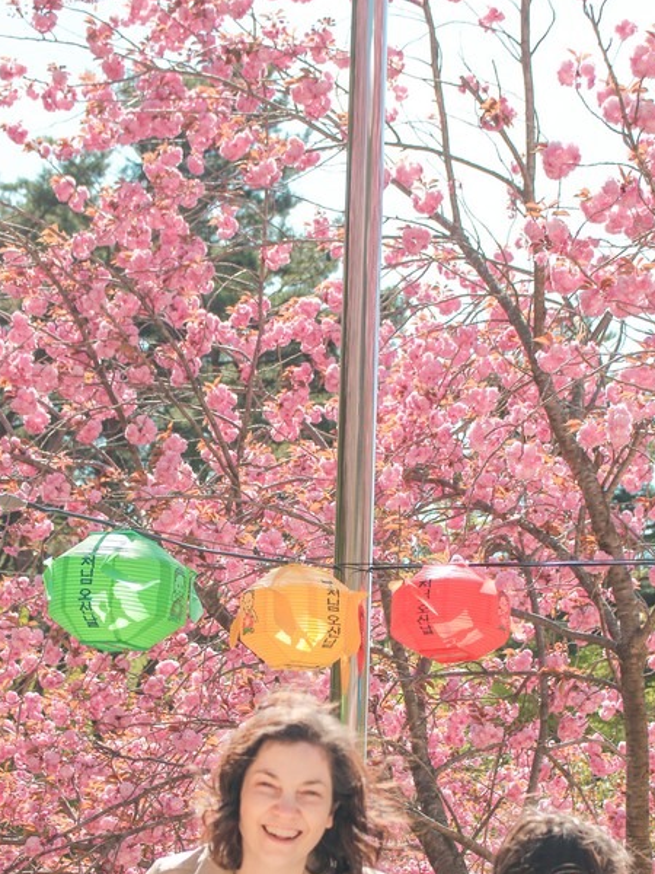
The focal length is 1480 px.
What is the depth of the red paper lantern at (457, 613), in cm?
411.9
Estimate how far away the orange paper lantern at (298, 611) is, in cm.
389.5
